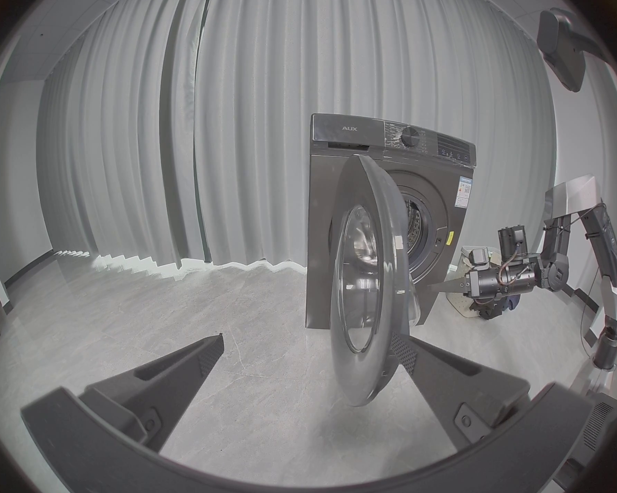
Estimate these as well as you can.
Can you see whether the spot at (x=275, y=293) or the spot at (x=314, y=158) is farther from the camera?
spot at (x=275, y=293)

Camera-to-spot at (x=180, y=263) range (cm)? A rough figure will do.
107

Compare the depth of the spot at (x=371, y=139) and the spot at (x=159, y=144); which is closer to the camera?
spot at (x=371, y=139)

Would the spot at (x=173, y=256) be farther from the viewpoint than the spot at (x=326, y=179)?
Yes.

